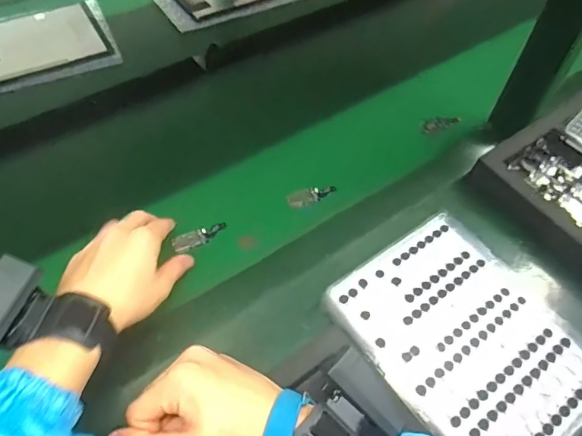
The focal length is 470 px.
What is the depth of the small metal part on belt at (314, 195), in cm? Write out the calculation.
Opposite edges: (287, 203), (335, 187)
True size ≈ 5.8 cm
Apparent size = √((335 - 287)² + (203 - 187)²) = 51 px
Distance from the camera = focal length × true size / apparent size = 470 × 5.8 / 51 = 53.5 cm
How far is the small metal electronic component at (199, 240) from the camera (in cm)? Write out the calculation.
Opposite edges: (172, 248), (226, 224)
True size ≈ 6.3 cm
Apparent size = √((226 - 172)² + (248 - 224)²) = 59 px
Distance from the camera = focal length × true size / apparent size = 470 × 6.3 / 59 = 50.2 cm
